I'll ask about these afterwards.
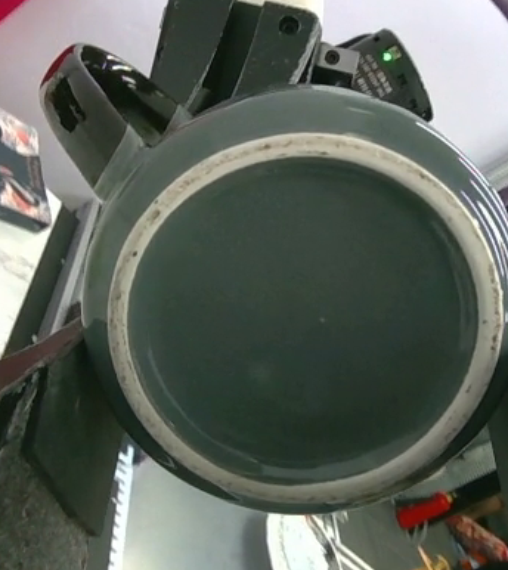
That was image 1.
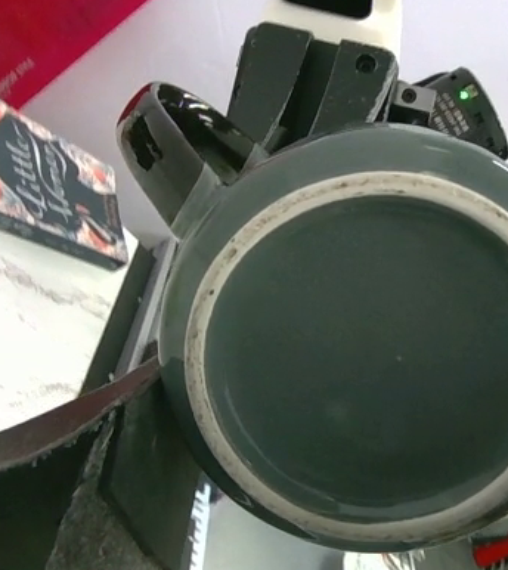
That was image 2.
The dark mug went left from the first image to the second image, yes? no
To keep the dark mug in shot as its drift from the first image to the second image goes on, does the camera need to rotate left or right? right
